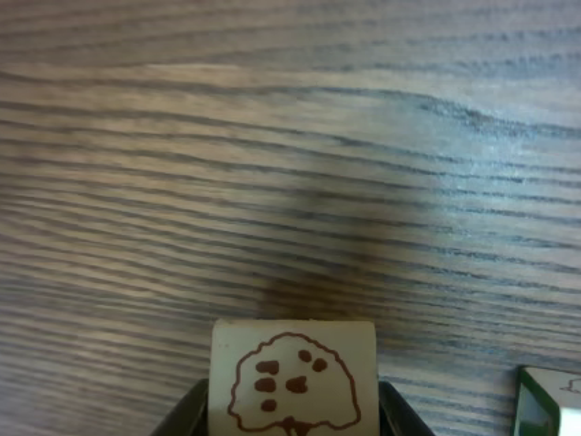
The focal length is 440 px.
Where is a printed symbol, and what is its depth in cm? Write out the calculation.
Location: (291, 361)
Endpoints: (228, 406), (358, 406)
Apparent size = 358 − 228 = 130 px
Physical size ≈ 2.4 cm
Distance from the camera = focal length × physical size ÷ apparent size = 440 × 2.4 ÷ 130 = 8.1 cm
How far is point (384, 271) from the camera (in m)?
0.13
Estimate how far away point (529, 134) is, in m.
0.12
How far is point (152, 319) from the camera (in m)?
0.14
